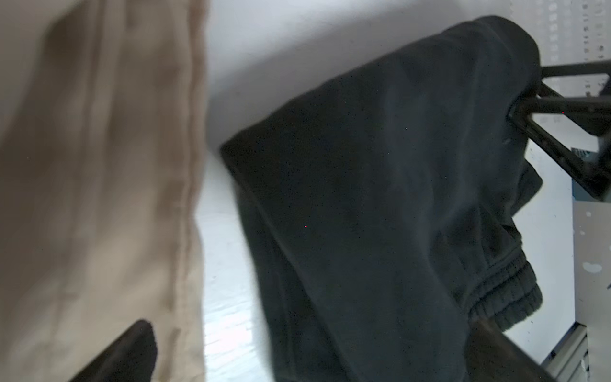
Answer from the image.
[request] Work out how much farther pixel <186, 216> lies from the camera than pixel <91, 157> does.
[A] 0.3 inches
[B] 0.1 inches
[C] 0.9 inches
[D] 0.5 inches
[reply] [C] 0.9 inches
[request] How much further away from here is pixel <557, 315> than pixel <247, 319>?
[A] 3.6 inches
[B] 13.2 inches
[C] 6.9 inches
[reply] [B] 13.2 inches
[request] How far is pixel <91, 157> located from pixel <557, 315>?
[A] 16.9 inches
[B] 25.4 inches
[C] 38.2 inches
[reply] [B] 25.4 inches
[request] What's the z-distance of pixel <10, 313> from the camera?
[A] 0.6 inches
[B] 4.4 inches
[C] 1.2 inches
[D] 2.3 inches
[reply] [B] 4.4 inches
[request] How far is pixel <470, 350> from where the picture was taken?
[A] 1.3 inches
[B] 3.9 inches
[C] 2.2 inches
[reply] [B] 3.9 inches
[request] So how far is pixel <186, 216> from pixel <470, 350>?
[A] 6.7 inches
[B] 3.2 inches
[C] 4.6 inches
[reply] [C] 4.6 inches
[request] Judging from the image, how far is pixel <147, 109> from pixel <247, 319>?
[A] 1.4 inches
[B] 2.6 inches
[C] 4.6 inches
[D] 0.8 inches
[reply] [C] 4.6 inches
